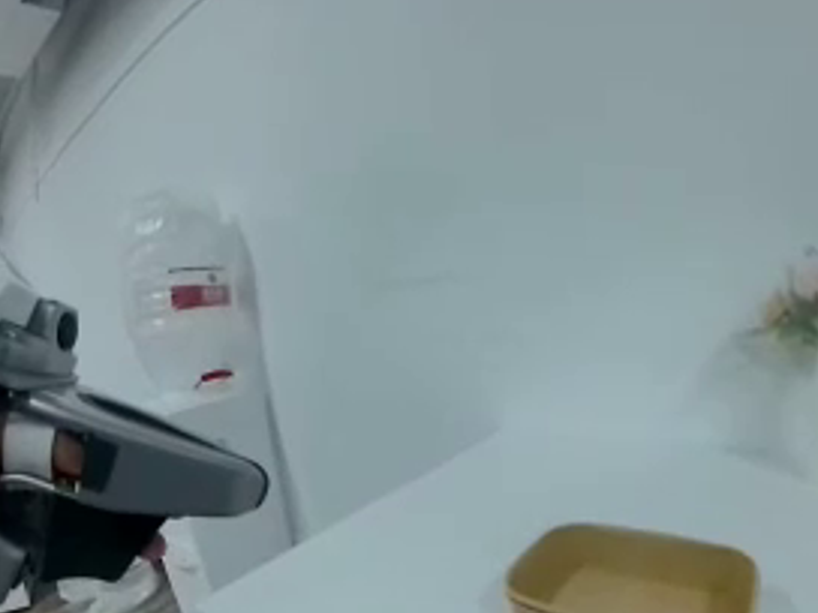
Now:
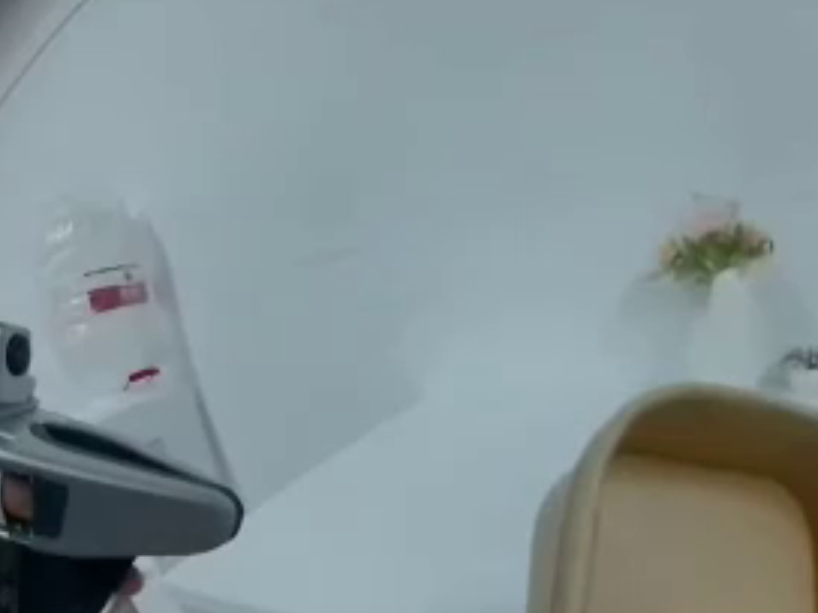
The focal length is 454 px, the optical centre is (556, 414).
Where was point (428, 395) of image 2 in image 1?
[500, 433]
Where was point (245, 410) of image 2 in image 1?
[312, 422]
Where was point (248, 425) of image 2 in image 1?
[313, 438]
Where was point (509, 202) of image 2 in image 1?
[606, 242]
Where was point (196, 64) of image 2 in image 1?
[298, 76]
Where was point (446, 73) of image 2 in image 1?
[549, 103]
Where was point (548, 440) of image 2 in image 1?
[628, 503]
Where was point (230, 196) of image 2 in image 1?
[320, 209]
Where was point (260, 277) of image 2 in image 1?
[342, 293]
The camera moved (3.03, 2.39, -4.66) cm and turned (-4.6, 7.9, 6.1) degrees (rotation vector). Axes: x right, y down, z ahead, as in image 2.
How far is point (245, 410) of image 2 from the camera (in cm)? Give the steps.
In image 1: (312, 422)
Lens distortion: too large to triangulate
Depth ≈ 102.2 cm
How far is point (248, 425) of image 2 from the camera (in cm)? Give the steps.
In image 1: (313, 438)
Lens distortion: too large to triangulate
Depth ≈ 103.6 cm
